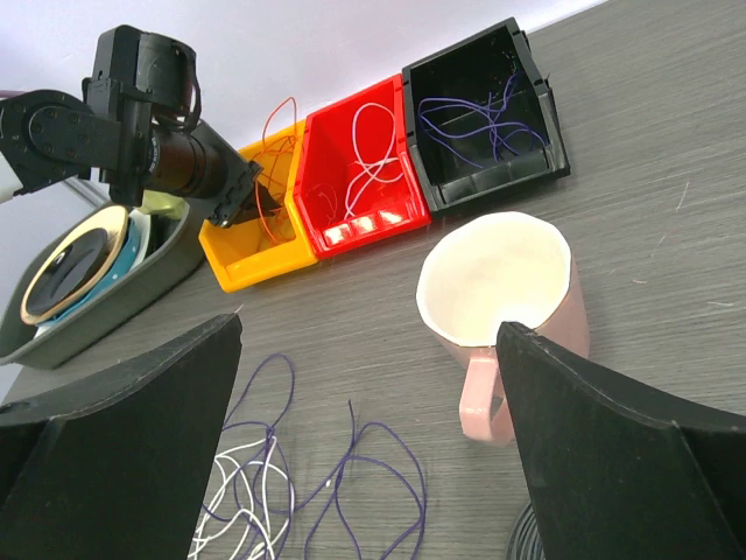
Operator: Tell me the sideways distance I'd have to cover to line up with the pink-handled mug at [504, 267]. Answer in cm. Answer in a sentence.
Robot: The side offset from the fingertips to the pink-handled mug at [504, 267] works out to 7.9 centimeters right.
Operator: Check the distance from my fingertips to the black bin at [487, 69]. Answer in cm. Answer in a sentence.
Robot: The black bin at [487, 69] sits 41.5 centimeters from the gripper's fingertips.
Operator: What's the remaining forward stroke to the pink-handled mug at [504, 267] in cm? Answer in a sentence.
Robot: Projected onto the approach axis, the distance from the fingertips to the pink-handled mug at [504, 267] comes to 9.8 centimeters.
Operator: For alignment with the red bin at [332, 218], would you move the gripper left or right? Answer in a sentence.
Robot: Relative to the end effector, the red bin at [332, 218] falls on the left.
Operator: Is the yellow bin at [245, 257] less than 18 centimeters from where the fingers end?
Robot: No
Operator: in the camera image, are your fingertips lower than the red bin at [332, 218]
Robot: Yes.
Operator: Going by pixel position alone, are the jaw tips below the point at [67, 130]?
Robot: Yes.
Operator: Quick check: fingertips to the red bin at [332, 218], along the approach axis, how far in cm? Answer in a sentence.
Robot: Projected onto the approach axis, the distance from the fingertips to the red bin at [332, 218] comes to 27.3 centimeters.
